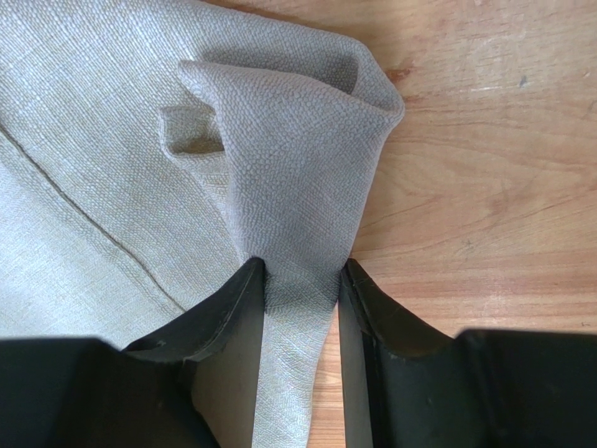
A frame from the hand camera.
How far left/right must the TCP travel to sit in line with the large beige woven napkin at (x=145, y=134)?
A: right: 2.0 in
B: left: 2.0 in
B
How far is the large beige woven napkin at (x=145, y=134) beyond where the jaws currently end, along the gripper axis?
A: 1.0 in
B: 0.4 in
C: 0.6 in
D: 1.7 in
A
